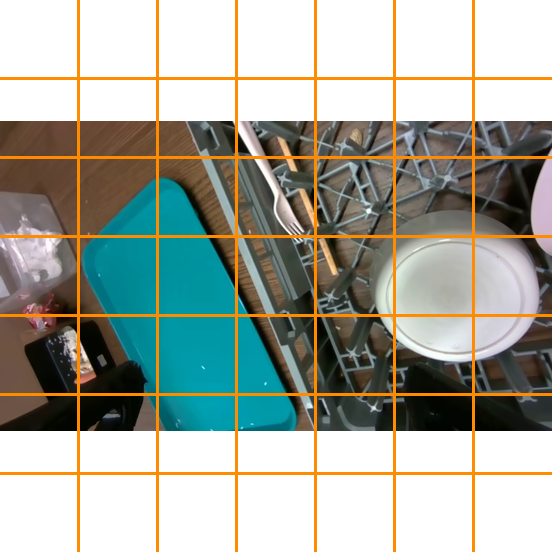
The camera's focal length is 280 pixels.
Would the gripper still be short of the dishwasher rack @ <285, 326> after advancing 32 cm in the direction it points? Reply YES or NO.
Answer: NO
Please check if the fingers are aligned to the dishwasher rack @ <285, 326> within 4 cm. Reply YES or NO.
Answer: NO
